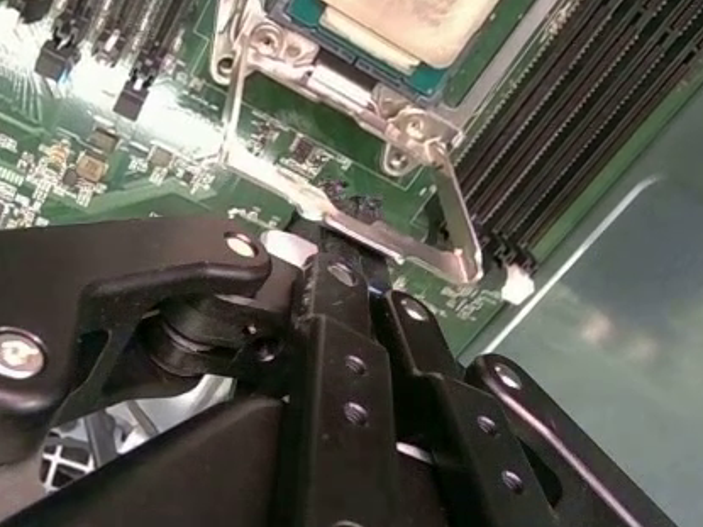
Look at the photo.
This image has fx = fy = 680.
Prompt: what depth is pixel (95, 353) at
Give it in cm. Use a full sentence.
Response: The depth of pixel (95, 353) is 9.1 cm.

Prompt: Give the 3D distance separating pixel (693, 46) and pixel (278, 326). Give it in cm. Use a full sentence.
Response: Pixel (278, 326) lies at a distance from pixel (693, 46) of about 14.5 cm.

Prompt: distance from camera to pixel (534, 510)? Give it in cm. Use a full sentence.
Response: From the lens, pixel (534, 510) is about 8.3 cm away.

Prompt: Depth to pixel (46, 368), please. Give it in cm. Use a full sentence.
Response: Measured from the camera, pixel (46, 368) is 6.7 cm away.

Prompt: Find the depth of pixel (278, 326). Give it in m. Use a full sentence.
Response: Pixel (278, 326) appears at a camera distance of 0.115 m.

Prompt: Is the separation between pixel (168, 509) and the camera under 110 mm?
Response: Yep.

